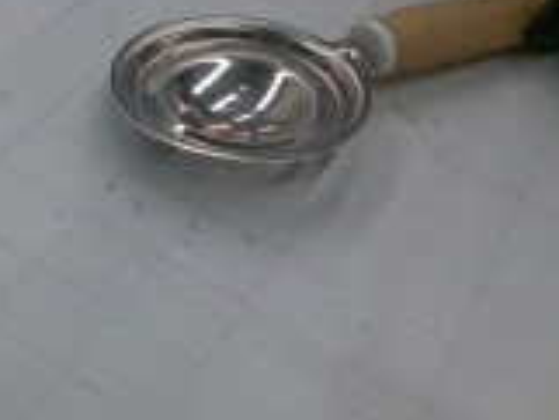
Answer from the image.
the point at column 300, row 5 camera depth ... 27.1 cm
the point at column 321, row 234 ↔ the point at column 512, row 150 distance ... 7.4 cm
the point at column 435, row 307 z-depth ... 19.4 cm
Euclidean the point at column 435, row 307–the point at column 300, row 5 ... 12.7 cm
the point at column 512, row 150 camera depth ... 24.0 cm
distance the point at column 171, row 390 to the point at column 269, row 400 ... 2.1 cm
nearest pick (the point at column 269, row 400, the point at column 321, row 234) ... The point at column 269, row 400
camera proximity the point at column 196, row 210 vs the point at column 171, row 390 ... The point at column 171, row 390
